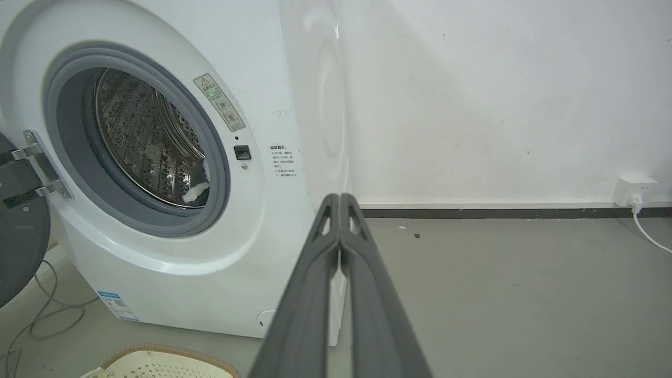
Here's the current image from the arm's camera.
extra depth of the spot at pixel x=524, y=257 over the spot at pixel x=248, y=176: 35.9 centimetres
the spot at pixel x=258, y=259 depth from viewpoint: 46.2 centimetres
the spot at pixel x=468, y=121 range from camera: 78.5 centimetres
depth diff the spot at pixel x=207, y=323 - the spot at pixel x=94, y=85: 15.4 centimetres
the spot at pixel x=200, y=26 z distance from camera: 29.3 centimetres
